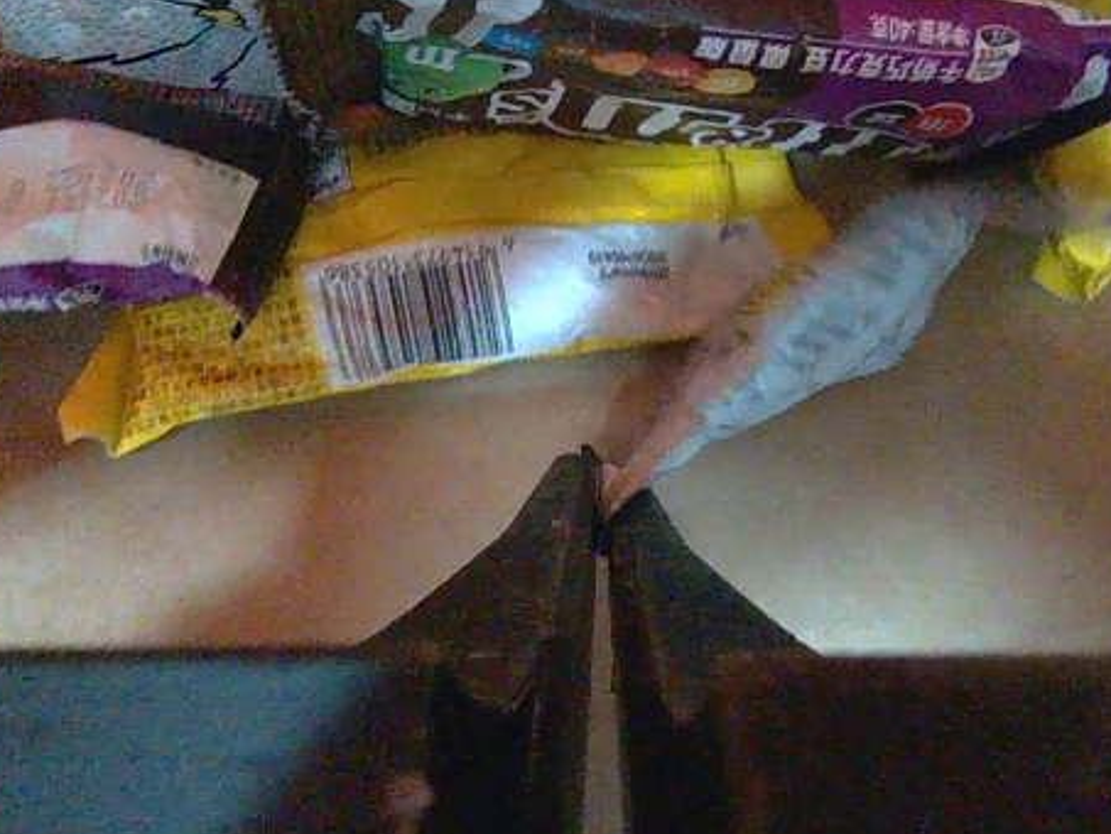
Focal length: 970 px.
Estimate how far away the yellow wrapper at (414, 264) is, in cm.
16.2
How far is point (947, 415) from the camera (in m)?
0.179
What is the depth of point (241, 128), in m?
0.148
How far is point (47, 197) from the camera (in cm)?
13.7
